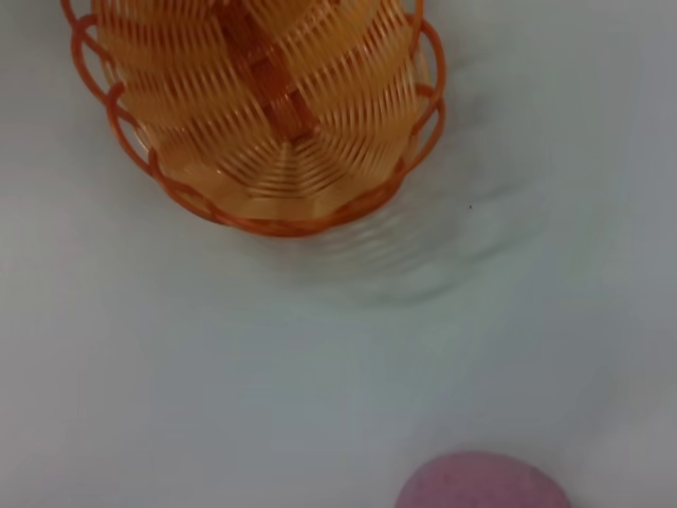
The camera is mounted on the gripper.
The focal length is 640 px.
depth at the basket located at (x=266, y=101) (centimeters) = 27.3
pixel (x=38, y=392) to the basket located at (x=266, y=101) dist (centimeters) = 14.7
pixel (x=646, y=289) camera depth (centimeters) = 25.0
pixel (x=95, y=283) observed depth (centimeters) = 26.2
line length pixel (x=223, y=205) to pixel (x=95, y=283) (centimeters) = 6.8
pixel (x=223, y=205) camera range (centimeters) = 23.9
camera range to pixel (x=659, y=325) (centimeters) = 24.5
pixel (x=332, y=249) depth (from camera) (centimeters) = 26.2
